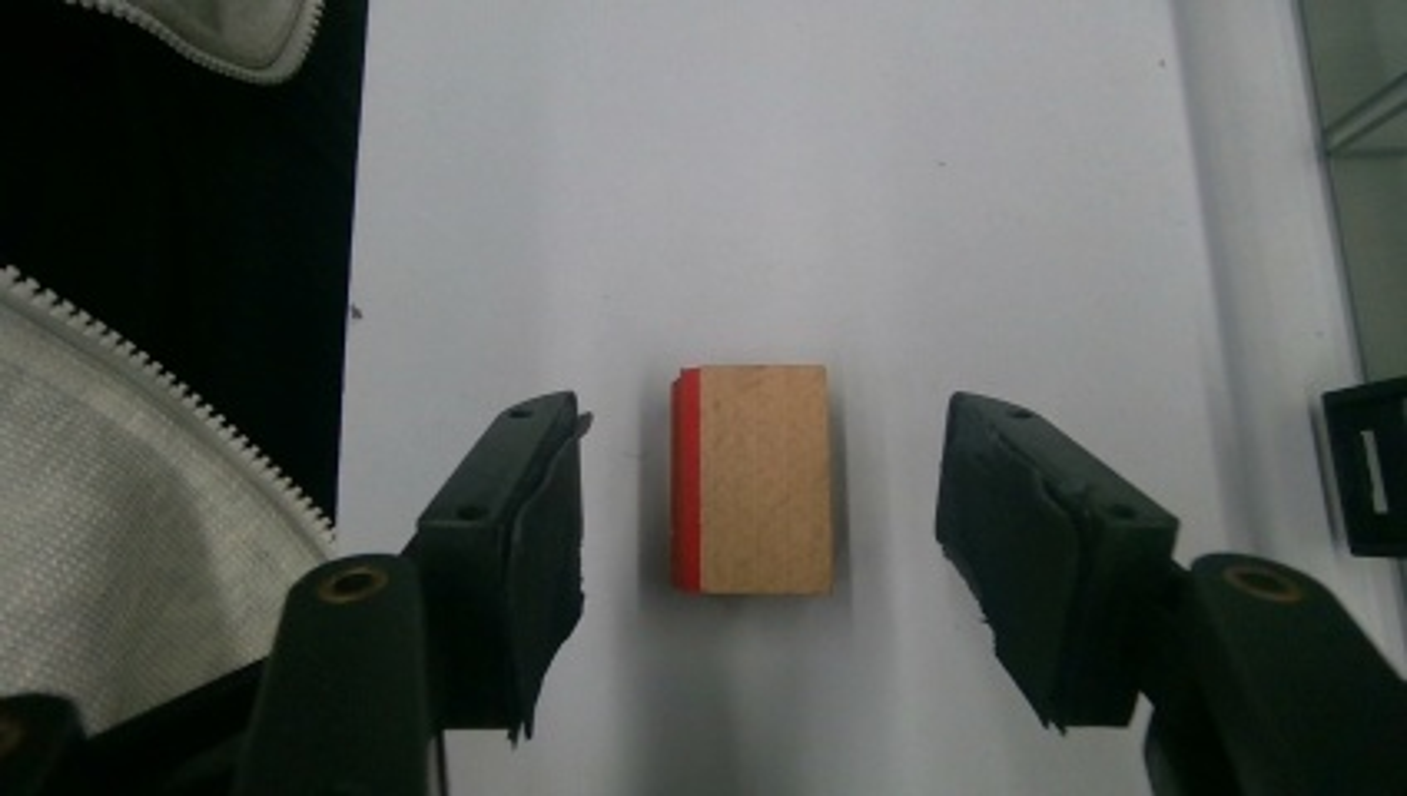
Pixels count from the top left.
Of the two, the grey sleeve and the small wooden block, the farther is the grey sleeve.
